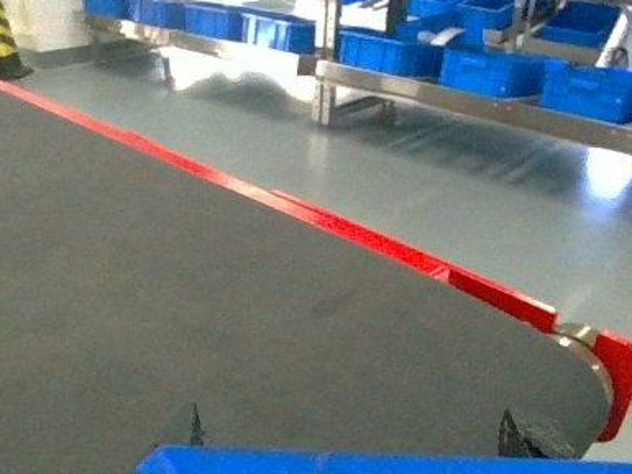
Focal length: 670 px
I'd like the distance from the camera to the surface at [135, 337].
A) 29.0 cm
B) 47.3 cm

B) 47.3 cm

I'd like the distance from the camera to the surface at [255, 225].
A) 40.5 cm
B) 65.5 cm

B) 65.5 cm

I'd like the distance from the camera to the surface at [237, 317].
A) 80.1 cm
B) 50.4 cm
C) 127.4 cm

B) 50.4 cm

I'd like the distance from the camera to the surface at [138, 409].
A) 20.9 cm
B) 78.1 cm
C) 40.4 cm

C) 40.4 cm

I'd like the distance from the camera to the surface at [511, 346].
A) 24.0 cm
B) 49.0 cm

B) 49.0 cm

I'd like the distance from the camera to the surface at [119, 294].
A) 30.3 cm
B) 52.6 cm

B) 52.6 cm

